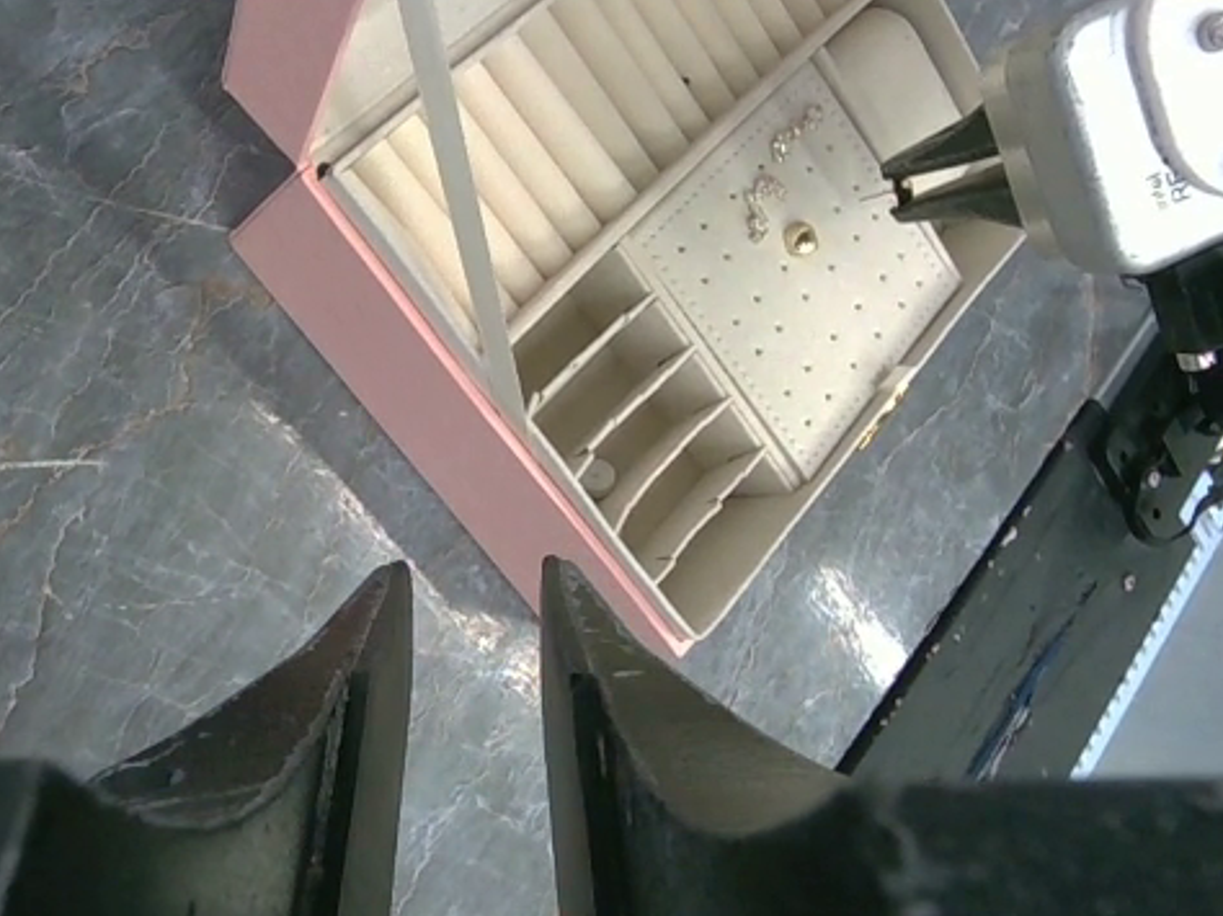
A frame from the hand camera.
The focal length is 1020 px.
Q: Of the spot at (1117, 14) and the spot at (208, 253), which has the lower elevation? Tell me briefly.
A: It's the spot at (208, 253).
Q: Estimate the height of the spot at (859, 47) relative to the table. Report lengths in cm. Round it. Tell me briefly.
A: Its height is 7 cm.
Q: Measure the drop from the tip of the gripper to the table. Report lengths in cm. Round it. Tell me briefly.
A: I'd estimate 18 cm.
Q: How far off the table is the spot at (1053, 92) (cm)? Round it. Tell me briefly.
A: It's 22 cm up.
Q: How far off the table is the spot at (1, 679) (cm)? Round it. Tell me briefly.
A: It's 0 cm up.
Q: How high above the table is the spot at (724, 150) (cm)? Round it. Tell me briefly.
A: Its height is 7 cm.
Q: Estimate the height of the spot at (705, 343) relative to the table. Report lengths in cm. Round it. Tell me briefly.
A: It's 8 cm up.
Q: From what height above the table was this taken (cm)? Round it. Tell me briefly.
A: The camera is at 32 cm.
